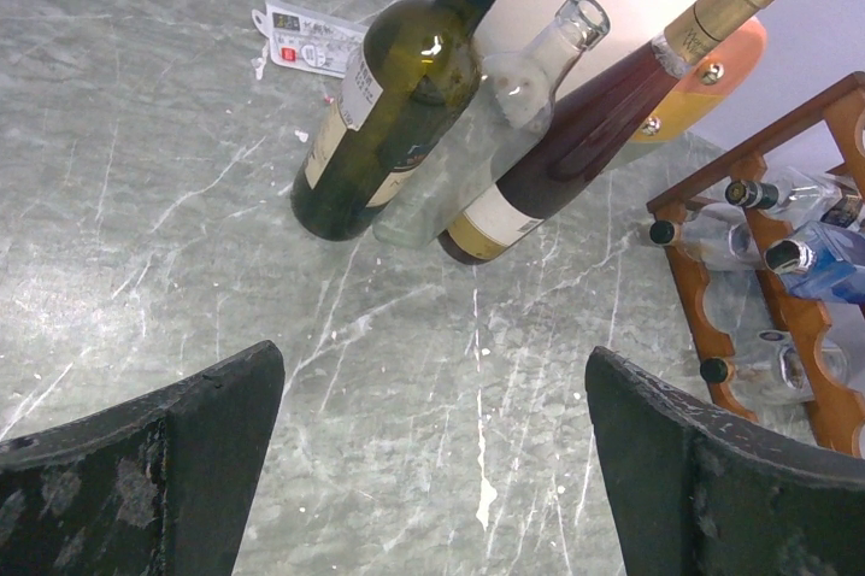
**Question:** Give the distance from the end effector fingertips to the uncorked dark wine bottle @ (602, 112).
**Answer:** Approximately 27.0cm.

